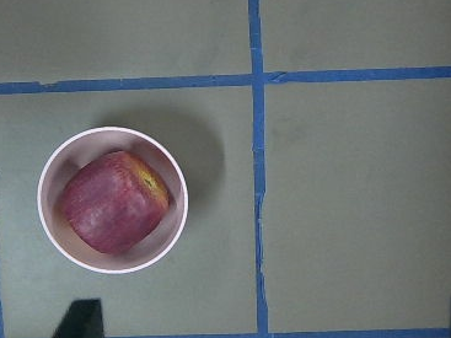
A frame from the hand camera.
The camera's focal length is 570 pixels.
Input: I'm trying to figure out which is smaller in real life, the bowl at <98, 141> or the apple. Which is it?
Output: The apple
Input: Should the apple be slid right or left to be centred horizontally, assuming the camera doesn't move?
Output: Right
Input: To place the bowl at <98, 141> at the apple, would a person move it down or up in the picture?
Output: Down
